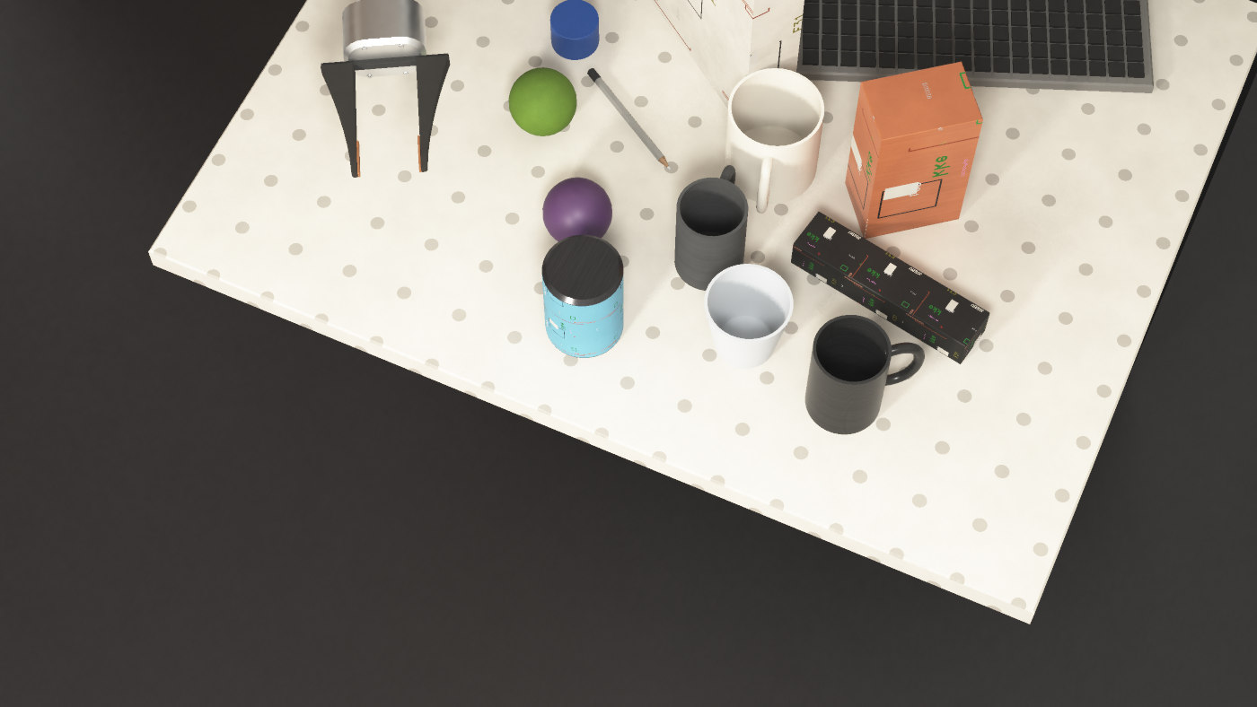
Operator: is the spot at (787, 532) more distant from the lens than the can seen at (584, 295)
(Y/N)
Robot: Y
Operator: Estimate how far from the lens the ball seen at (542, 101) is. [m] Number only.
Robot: 2.26
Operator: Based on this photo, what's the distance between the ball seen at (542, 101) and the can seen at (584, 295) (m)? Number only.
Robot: 0.25
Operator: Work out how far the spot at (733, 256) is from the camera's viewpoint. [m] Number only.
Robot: 2.19
